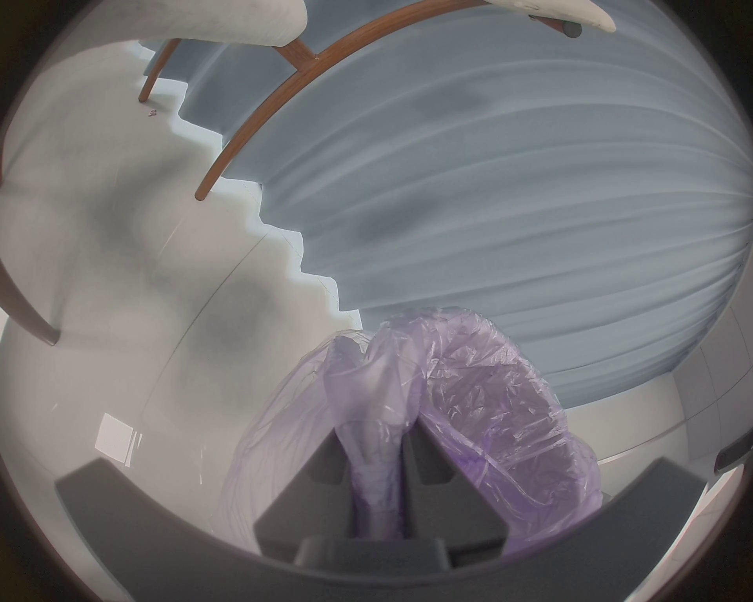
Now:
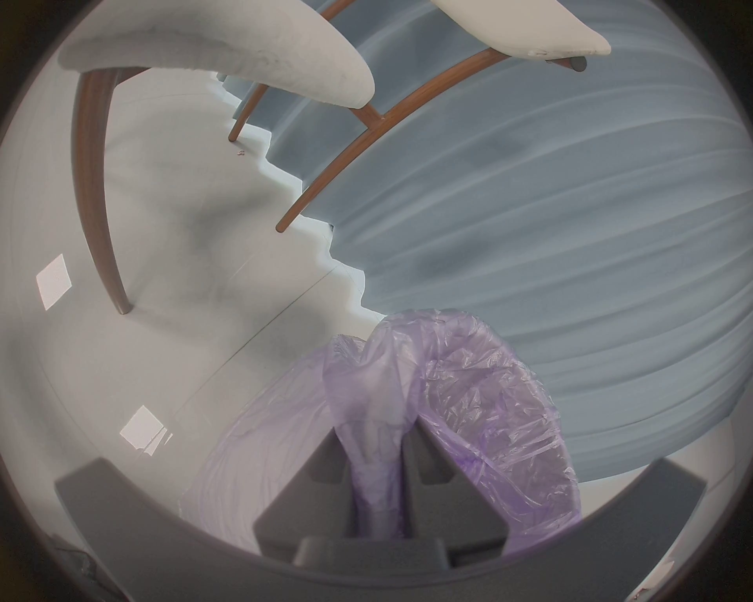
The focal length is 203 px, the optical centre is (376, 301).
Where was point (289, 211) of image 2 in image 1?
[209, 173]
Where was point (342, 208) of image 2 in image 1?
[271, 164]
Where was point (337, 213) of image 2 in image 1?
[265, 169]
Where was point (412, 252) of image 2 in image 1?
[353, 209]
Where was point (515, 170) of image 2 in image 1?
[471, 126]
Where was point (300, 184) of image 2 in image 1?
[220, 139]
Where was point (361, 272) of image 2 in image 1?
[298, 234]
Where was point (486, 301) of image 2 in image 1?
[431, 259]
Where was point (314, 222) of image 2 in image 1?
[239, 183]
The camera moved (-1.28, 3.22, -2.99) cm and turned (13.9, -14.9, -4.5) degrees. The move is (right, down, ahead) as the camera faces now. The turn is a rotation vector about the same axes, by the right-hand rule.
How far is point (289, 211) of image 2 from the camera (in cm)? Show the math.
Same point in image 1: (209, 173)
Lens distortion: too large to triangulate
Depth by eye ≈ 45.7 cm
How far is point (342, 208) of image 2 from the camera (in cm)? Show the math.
Same point in image 1: (271, 164)
Lens distortion: too large to triangulate
Depth by eye ≈ 57.3 cm
